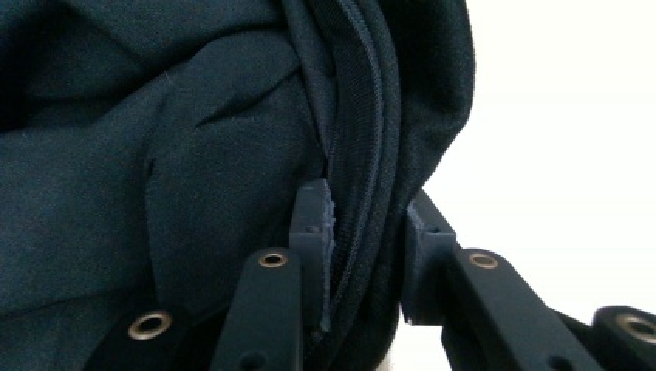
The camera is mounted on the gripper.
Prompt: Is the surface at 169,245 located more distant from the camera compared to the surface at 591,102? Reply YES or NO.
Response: NO

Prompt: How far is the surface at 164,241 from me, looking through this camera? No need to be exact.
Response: about 8 cm

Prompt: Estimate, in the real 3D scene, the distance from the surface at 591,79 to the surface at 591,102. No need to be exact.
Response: about 1 cm

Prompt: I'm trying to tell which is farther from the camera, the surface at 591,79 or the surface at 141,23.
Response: the surface at 591,79

